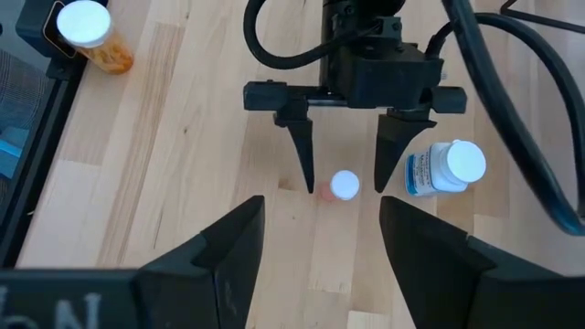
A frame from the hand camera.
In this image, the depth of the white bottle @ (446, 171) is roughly 10.7 inches.
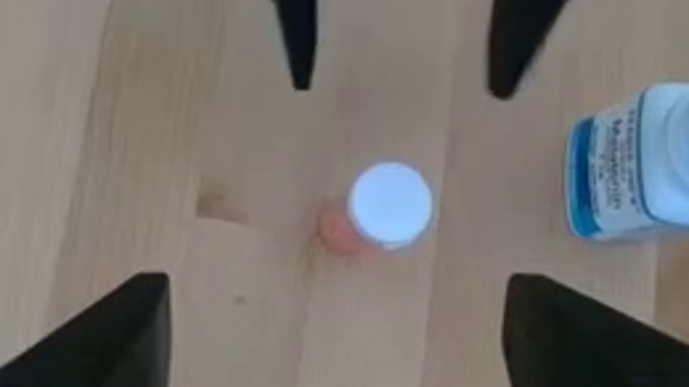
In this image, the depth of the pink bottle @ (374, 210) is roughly 10.8 inches.
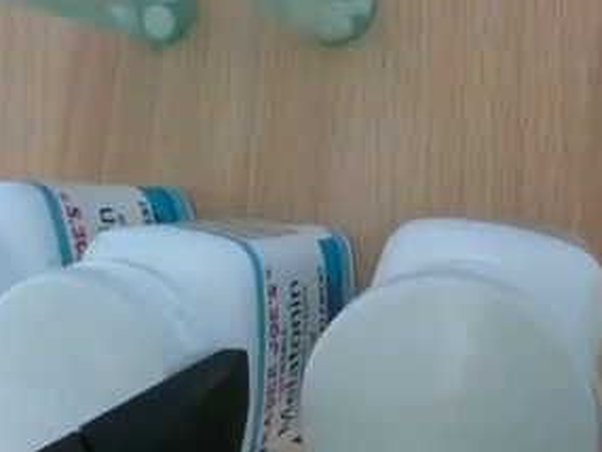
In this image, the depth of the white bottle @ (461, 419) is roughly 3.3 inches.
